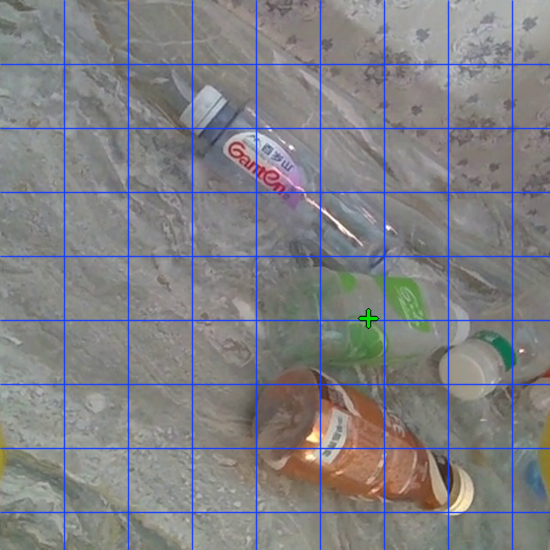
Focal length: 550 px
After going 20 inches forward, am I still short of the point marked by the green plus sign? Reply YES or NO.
NO
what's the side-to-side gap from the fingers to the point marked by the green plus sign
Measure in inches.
right: 2.4
